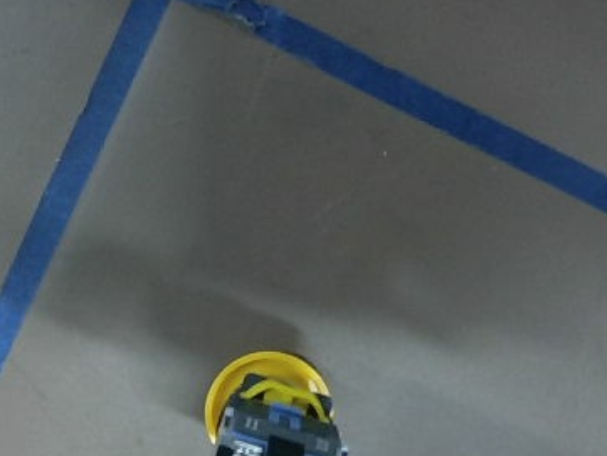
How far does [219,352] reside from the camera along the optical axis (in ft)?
0.781

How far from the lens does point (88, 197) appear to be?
0.231m

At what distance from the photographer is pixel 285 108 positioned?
230 millimetres

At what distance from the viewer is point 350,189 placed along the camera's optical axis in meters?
0.233

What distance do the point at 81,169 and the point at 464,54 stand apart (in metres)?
0.118

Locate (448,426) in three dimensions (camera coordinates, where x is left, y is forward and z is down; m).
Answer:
(-0.045, 0.243, 0.061)

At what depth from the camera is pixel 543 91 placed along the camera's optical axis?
231 mm

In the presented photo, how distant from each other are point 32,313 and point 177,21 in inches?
3.86

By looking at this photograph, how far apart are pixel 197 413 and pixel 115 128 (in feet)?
0.296

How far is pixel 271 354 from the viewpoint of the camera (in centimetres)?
23.5

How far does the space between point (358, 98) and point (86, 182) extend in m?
0.084

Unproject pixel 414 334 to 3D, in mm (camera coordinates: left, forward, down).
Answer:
(-34, 239, 32)

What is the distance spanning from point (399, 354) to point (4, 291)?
12.2 centimetres

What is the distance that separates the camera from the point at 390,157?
0.232 m

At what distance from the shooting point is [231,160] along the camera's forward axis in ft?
0.758

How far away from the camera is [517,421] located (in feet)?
0.798

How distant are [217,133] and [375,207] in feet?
0.170

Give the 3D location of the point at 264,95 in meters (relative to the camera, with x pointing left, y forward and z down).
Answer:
(0.011, 0.229, -0.039)
